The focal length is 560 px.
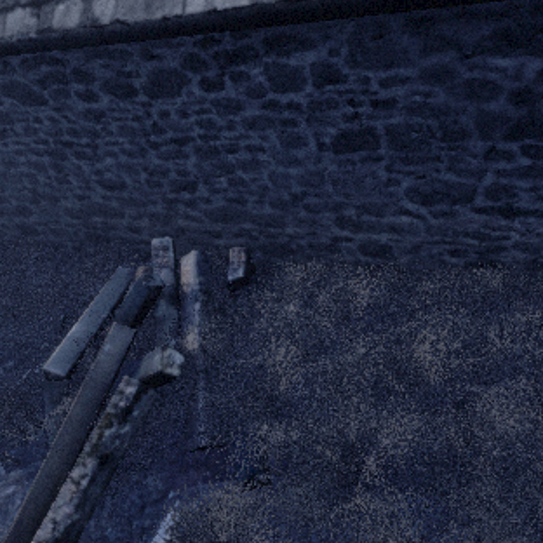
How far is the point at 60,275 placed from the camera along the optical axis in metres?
6.50

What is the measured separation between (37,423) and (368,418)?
300 centimetres

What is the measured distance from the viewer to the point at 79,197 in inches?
253

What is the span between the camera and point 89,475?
4.48 metres

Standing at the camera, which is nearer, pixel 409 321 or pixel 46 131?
pixel 409 321

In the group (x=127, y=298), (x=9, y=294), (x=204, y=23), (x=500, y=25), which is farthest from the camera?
(x=9, y=294)

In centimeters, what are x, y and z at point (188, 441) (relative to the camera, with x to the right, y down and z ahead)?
(-65, 139, 478)

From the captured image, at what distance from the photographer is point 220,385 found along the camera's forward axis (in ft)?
15.8

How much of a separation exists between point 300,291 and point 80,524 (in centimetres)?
253

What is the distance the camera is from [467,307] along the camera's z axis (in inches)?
180

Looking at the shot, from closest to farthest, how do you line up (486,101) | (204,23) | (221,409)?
(486,101), (204,23), (221,409)

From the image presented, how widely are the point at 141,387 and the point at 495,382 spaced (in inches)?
110

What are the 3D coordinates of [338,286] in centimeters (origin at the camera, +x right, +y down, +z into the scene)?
(64, 13, 513)

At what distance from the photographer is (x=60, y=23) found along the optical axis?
14.6ft

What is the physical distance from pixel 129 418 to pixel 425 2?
372 centimetres

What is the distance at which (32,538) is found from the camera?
463cm

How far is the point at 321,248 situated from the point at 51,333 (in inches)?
113

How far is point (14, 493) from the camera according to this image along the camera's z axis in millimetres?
5110

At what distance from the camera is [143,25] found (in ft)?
13.4

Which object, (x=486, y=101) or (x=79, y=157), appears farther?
(x=79, y=157)

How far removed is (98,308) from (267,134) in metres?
2.58

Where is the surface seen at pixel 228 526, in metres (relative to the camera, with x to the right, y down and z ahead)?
(-0.27, 1.78, 4.04)

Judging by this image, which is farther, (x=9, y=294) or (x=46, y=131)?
(x=9, y=294)
